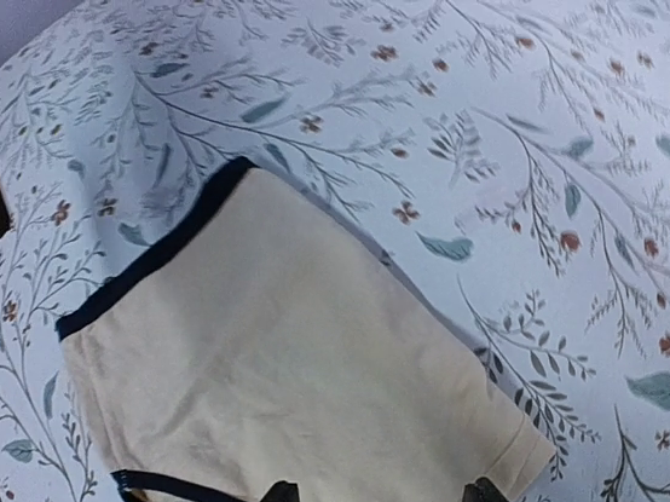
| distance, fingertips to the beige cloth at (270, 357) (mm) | 107 |
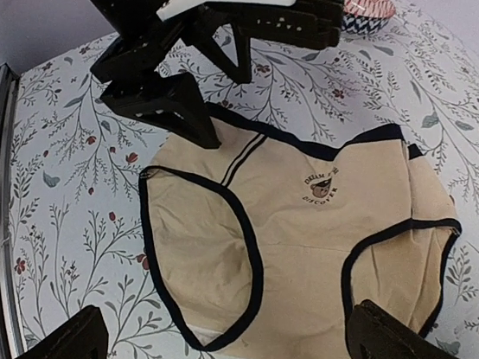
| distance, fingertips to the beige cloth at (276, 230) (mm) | 135 |
